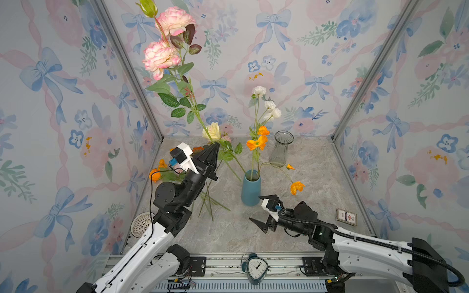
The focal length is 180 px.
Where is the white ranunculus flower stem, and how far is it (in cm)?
(270, 111), 76.9 cm
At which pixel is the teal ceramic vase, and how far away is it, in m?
(251, 191), 0.901 m
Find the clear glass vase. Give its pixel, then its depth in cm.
(278, 156), 111.4 cm
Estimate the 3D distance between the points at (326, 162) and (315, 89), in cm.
43.3
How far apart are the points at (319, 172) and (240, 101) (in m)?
0.62
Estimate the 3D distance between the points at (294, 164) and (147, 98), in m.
0.94
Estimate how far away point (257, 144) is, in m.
0.64
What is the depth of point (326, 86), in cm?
99.2
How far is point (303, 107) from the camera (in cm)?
110.1
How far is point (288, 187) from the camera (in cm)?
99.8
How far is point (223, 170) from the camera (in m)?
1.07
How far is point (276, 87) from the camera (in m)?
1.00
